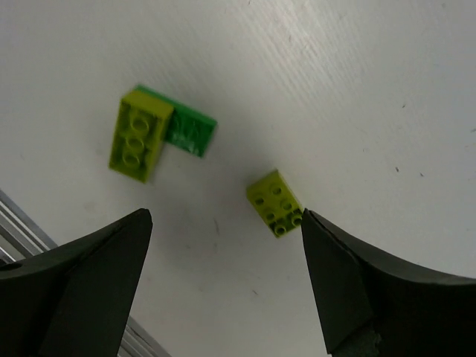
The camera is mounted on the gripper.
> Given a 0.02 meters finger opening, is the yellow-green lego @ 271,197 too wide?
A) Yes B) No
A)
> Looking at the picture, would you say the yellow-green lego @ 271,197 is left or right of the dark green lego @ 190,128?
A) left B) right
B)
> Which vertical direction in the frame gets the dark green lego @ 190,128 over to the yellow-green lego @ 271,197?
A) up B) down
B)
